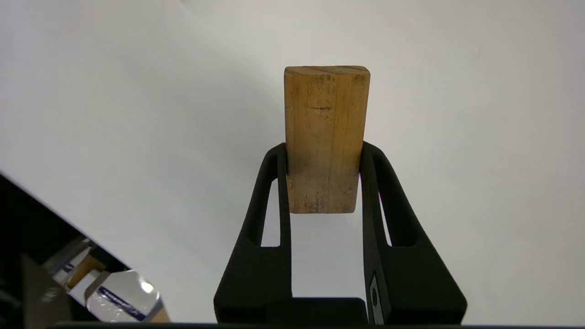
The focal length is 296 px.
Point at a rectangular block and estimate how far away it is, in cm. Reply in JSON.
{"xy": [326, 136], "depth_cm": 12.0}
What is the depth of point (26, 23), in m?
0.240
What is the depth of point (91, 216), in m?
0.268
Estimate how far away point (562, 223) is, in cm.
30.1
